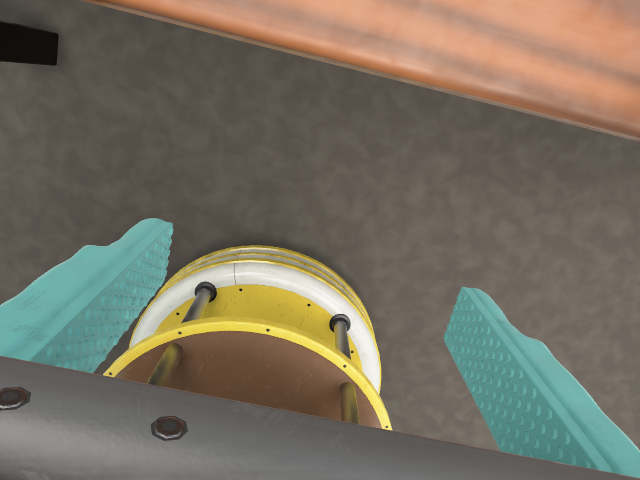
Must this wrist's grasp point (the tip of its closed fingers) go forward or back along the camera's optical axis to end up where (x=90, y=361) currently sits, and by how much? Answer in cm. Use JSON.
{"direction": "back", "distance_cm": 6.7}

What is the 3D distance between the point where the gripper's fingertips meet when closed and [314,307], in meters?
0.876

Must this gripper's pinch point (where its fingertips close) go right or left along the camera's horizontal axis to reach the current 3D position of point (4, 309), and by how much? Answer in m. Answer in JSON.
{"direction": "left", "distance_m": 0.063}

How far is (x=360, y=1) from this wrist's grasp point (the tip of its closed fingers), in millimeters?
284

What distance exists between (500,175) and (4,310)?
1195 millimetres

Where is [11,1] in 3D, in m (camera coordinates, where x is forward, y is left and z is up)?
(1.043, 0.668, 0.516)

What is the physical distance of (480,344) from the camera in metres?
0.159

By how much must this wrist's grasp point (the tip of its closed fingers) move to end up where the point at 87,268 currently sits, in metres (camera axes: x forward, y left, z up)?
(-0.060, 0.058, 0.009)

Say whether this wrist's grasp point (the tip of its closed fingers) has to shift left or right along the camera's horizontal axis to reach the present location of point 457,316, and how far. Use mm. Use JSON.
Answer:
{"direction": "right", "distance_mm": 54}

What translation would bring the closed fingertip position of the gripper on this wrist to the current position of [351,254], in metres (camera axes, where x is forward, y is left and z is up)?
(1.042, -0.083, -0.020)

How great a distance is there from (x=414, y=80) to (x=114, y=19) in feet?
2.980

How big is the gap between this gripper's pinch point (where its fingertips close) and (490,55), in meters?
0.301

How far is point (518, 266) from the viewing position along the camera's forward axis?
4.075 feet

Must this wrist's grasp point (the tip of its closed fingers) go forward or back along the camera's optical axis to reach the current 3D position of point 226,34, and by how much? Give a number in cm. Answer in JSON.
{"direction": "forward", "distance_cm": 22.2}

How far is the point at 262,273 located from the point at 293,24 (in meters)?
0.700

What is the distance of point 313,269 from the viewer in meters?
1.106

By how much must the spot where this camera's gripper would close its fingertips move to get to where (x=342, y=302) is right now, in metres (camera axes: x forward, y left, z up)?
(0.878, -0.052, -0.121)

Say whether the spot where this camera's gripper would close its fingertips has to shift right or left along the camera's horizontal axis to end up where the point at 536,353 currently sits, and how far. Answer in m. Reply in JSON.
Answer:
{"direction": "right", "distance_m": 0.066}

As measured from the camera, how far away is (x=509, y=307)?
4.190ft

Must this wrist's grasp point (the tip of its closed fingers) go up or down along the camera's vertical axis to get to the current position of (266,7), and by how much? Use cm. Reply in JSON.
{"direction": "up", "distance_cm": 20.0}
